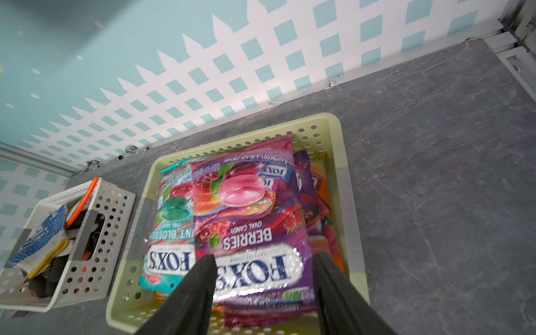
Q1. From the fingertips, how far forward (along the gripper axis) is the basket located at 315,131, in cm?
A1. 16.1

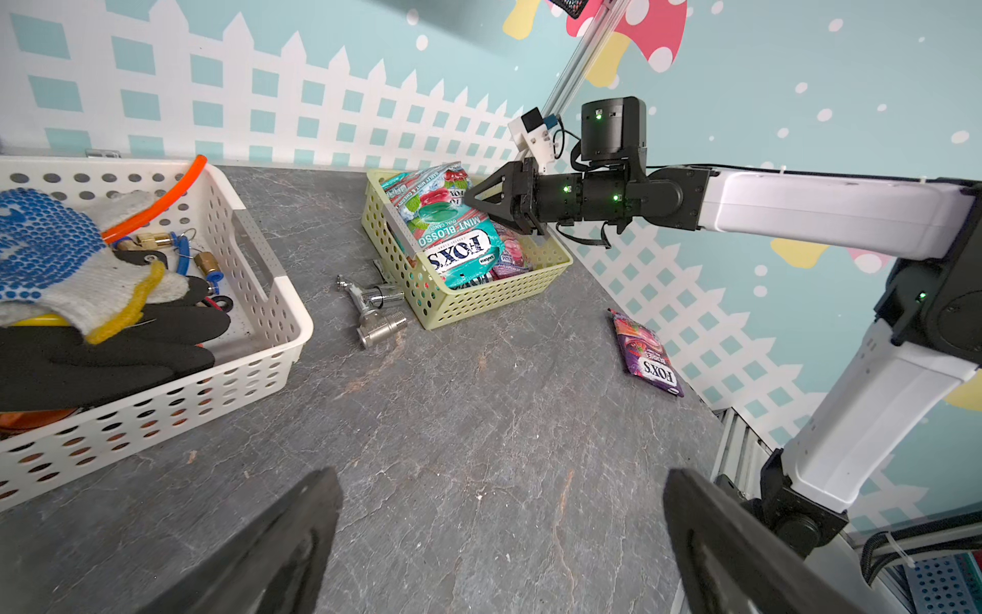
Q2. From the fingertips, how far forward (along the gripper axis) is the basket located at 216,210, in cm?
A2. 26.9

